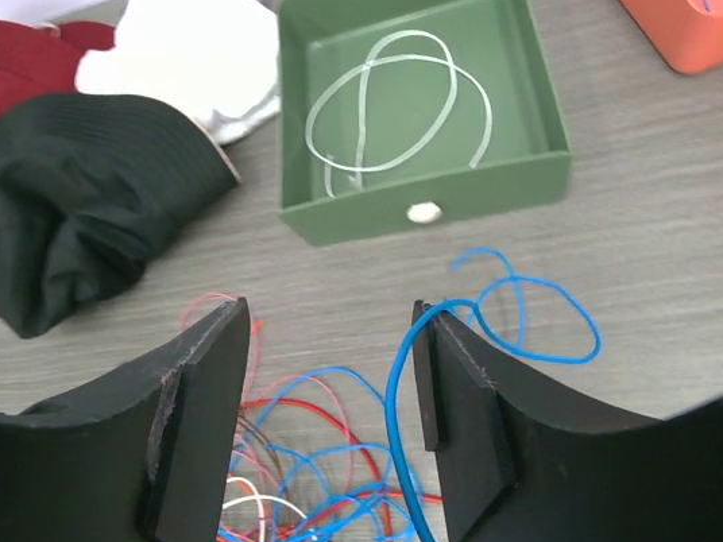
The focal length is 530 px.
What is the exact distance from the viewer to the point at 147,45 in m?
0.431

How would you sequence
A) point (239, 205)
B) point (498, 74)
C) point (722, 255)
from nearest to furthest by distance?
point (722, 255) → point (498, 74) → point (239, 205)

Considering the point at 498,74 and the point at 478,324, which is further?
the point at 498,74

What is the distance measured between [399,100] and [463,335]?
0.334 m

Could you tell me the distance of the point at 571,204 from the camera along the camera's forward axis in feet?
1.167

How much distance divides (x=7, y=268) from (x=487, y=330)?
34.6 centimetres

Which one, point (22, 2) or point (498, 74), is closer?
point (498, 74)

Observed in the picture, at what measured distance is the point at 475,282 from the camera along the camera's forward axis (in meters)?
0.358

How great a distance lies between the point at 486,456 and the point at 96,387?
0.063 m

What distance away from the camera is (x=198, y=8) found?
42.7 cm

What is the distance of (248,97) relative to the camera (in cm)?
42.1

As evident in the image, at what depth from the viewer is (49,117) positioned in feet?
1.371

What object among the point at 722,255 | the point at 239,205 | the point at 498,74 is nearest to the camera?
the point at 722,255

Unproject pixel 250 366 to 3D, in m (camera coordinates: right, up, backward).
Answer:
(-0.082, -0.069, -0.386)

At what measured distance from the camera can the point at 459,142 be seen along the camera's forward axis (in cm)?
39.1

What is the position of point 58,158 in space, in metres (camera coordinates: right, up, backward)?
(-0.237, 0.088, -0.400)

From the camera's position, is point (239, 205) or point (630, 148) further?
point (239, 205)

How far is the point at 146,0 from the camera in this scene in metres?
0.444

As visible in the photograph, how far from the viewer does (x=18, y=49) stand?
504 mm

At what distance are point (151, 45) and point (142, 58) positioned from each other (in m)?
0.014

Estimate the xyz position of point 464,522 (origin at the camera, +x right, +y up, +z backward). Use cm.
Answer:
(1.9, -4.7, -9.9)

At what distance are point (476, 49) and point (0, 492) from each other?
430 mm

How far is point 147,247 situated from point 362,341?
181mm
